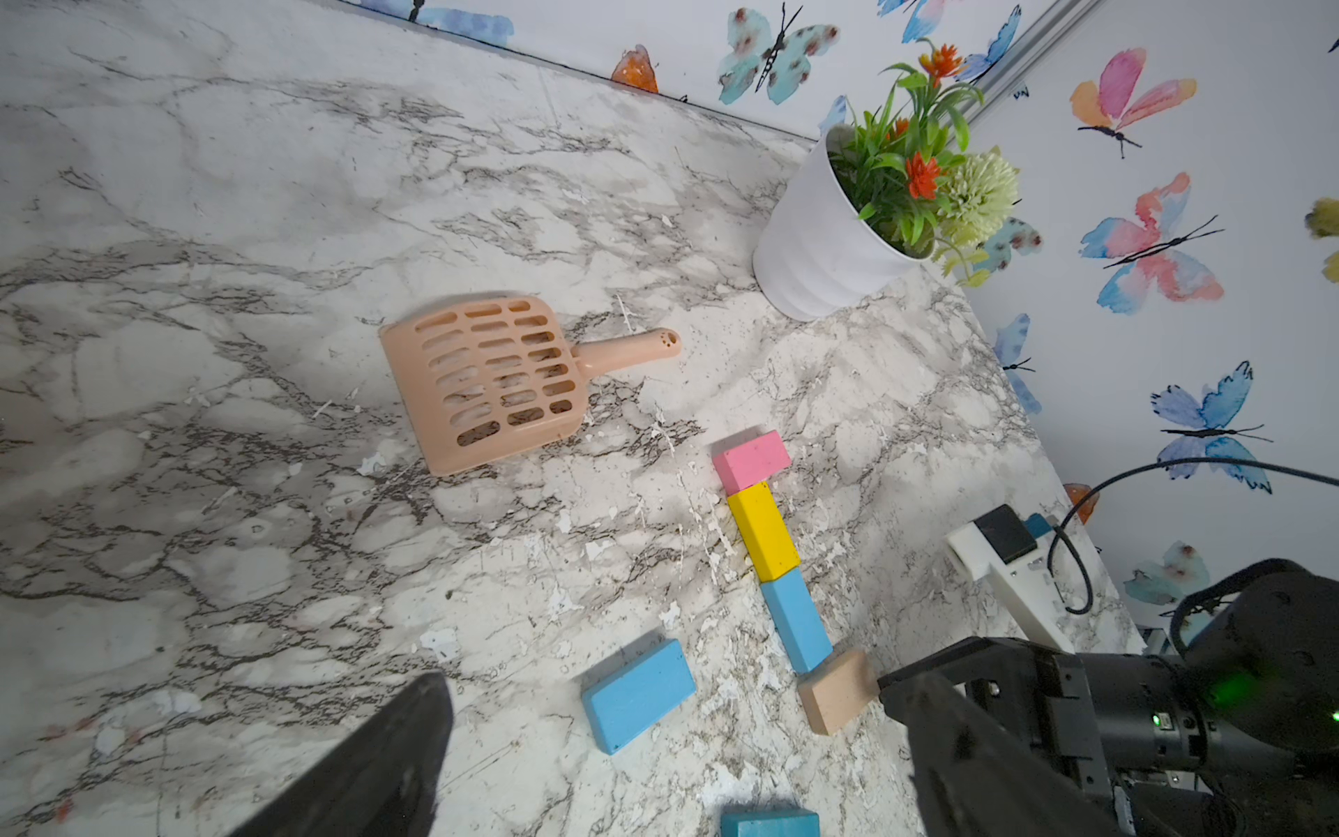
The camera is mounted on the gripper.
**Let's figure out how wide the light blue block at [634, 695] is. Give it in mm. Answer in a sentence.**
Width-wise, the light blue block at [634, 695] comes in at 32 mm.

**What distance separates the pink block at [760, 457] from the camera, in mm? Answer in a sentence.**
The pink block at [760, 457] is at a depth of 353 mm.

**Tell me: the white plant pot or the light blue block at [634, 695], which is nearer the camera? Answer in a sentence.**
Of the light blue block at [634, 695] and the white plant pot, the one nearer the lens is the light blue block.

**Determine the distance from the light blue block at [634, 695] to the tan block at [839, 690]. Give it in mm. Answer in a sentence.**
The tan block at [839, 690] lies at a distance from the light blue block at [634, 695] of about 145 mm.

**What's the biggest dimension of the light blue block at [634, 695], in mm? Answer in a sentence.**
Measured end to end, the light blue block at [634, 695] is approximately 59 mm.

